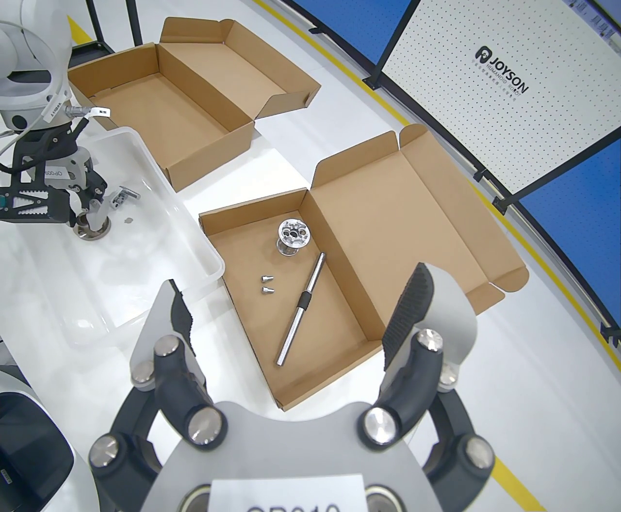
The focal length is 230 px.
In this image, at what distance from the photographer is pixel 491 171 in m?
1.609

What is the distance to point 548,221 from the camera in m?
1.520

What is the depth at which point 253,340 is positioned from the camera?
37.9 cm

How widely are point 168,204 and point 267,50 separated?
19.66 inches

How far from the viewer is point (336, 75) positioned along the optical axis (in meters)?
1.722

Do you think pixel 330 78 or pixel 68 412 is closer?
pixel 68 412

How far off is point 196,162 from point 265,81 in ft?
1.138

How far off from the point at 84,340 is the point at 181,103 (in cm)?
52.0

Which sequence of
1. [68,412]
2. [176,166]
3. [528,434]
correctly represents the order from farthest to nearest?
1. [528,434]
2. [176,166]
3. [68,412]

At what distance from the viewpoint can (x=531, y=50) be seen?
1093mm

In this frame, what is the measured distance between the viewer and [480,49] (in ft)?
4.105

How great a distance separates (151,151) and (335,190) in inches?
14.90

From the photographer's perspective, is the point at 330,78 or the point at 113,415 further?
the point at 330,78

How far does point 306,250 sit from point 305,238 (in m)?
0.051

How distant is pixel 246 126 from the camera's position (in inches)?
18.42

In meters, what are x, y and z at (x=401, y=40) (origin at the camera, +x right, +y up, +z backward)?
(0.711, 1.501, -1.495)

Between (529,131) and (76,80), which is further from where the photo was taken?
(529,131)

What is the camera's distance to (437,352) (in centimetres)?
7.0

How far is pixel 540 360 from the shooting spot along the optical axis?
1.263 metres

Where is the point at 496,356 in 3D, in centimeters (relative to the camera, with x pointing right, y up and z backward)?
(106.3, -54.7, -119.6)

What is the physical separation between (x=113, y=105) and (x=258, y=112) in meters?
0.310

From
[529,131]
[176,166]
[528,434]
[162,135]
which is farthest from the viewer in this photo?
[529,131]

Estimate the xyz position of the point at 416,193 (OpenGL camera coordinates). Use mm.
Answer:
(229, 122, -451)
